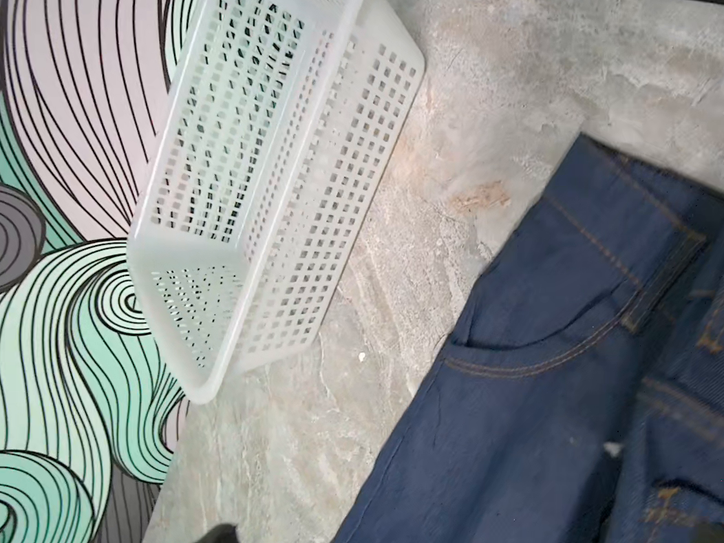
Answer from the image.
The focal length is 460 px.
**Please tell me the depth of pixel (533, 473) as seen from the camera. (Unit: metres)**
0.267 m

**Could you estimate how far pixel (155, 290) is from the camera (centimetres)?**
51.3 cm

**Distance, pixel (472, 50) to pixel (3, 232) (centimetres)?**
46.6 cm

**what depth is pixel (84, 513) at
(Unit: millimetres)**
706 mm

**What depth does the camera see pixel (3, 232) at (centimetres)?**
51.9 cm

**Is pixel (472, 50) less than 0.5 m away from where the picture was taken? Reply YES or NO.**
YES

